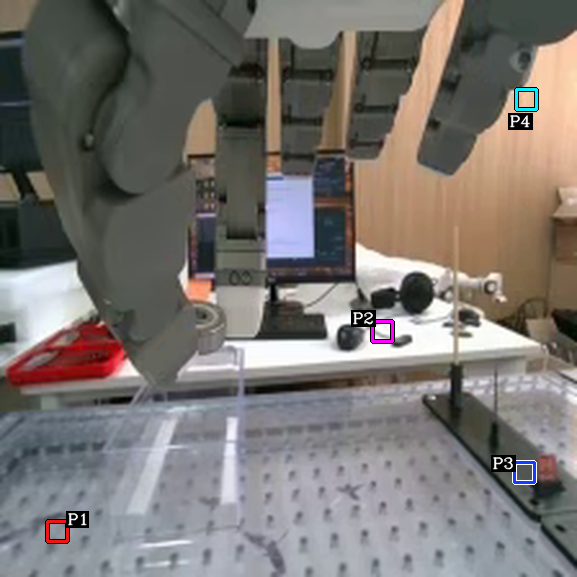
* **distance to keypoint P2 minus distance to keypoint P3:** 65 cm
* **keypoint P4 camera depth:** 278 cm
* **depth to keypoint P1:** 29 cm
